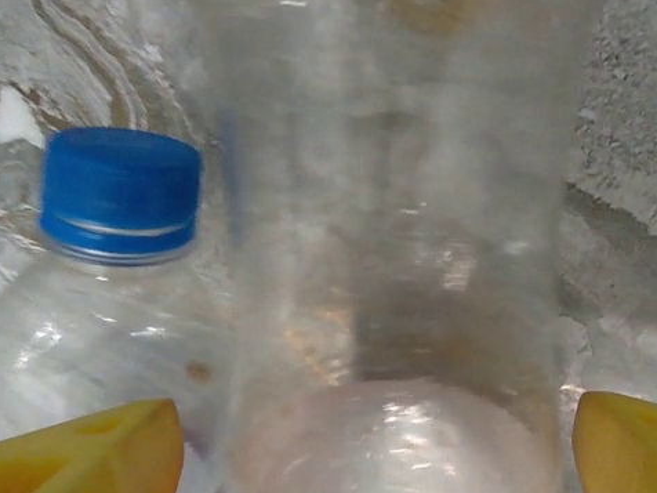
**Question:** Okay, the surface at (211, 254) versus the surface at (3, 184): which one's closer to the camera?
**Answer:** surface at (211, 254)

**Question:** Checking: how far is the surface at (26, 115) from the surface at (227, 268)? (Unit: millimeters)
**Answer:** 78

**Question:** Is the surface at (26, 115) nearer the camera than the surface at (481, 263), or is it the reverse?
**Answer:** surface at (481, 263)

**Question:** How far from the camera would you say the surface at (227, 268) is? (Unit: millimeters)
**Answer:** 150

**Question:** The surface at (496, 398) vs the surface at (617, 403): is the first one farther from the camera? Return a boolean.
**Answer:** True

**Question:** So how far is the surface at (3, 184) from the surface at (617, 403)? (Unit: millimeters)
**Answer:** 182

